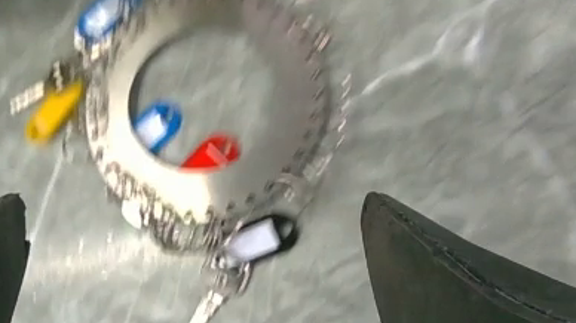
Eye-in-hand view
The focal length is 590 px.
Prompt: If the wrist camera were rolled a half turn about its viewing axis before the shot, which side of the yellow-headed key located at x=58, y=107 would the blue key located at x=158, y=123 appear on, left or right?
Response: left

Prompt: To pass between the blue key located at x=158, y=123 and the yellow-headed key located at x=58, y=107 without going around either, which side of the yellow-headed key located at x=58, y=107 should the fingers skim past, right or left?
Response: right

